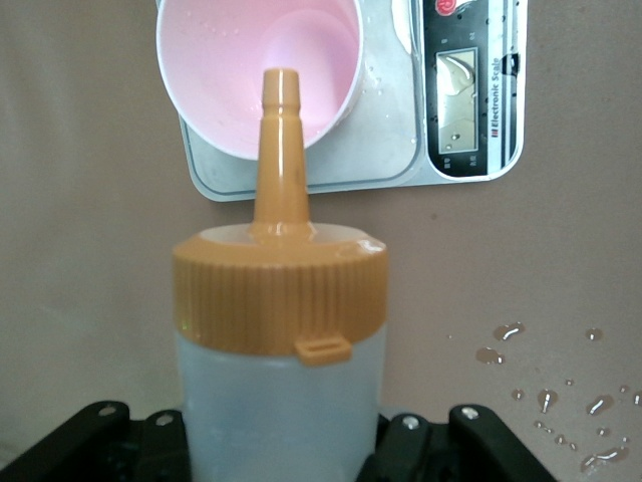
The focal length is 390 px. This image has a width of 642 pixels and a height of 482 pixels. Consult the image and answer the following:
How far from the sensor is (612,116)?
0.219m

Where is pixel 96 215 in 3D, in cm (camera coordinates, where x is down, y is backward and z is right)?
(-2.3, -31.7, -18.7)

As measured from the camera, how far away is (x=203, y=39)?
154mm

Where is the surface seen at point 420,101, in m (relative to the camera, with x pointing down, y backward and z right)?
(-0.076, -0.210, 0.053)

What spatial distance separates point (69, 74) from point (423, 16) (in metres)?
0.256

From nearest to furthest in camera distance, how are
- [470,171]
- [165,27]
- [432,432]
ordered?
[432,432], [165,27], [470,171]

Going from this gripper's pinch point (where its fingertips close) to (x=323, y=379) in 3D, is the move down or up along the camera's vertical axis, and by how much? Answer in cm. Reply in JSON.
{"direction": "up", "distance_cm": 3.3}

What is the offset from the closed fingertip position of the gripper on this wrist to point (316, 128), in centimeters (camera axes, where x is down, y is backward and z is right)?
(-12.2, -4.6, 0.7)

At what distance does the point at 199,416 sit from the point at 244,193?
0.179 m

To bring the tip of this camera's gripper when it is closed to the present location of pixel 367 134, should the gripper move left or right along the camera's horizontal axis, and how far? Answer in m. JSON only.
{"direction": "right", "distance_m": 0.035}

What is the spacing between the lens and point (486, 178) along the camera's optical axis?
22.4 cm

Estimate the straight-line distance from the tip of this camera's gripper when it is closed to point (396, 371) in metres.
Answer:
0.154

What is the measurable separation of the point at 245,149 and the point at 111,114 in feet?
0.646

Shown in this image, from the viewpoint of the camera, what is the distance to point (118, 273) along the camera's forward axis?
12.95 inches

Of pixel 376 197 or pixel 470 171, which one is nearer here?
pixel 470 171

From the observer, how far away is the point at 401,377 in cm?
29.7

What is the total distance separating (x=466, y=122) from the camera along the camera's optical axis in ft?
0.713

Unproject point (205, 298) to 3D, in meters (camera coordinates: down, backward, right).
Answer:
(0.010, -0.073, -0.022)

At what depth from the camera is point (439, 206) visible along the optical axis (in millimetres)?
255

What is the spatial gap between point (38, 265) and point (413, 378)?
34.0 centimetres

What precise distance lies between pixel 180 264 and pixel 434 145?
18.3cm

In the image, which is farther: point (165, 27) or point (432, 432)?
point (165, 27)

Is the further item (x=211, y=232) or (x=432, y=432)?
(x=211, y=232)

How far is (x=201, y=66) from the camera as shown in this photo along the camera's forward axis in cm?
15.7

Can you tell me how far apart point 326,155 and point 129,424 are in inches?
6.49

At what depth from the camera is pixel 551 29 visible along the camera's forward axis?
0.701 feet

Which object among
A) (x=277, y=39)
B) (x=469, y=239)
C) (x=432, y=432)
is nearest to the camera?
(x=432, y=432)
